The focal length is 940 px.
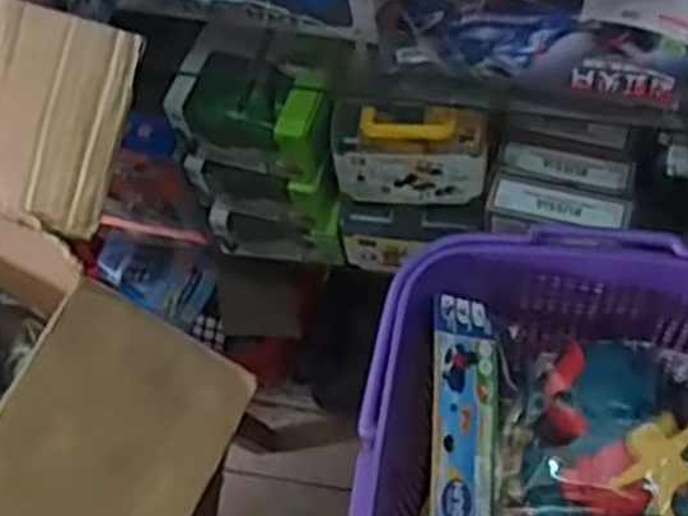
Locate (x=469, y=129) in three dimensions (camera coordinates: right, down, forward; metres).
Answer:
(0.114, -0.116, 0.836)

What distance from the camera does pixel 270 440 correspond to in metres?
1.506

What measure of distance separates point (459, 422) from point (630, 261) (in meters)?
0.163

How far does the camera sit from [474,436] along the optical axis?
660 millimetres

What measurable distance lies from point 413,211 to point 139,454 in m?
0.393

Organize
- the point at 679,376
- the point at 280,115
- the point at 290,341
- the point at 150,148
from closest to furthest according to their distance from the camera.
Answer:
the point at 679,376, the point at 280,115, the point at 150,148, the point at 290,341

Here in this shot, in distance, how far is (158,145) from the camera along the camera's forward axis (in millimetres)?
906

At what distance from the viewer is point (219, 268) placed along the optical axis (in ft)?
4.081

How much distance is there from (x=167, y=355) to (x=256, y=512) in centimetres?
92.9

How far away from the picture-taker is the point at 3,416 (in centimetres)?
57.9

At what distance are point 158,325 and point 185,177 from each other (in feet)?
1.088

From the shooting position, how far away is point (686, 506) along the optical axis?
2.065 feet

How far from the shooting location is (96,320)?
1.999 ft

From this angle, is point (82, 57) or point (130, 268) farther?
point (130, 268)

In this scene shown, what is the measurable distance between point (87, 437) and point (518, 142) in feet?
1.612

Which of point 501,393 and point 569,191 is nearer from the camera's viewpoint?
point 501,393

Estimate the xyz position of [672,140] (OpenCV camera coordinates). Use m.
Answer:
(0.481, -0.173, 1.341)

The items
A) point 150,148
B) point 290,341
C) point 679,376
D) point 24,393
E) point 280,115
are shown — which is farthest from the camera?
point 290,341

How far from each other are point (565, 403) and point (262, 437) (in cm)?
90.8

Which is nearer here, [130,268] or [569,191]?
[569,191]

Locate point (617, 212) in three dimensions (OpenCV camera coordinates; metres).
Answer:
(0.250, -0.041, 0.840)

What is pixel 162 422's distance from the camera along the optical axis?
24.43 inches

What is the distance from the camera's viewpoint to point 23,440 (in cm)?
58.4
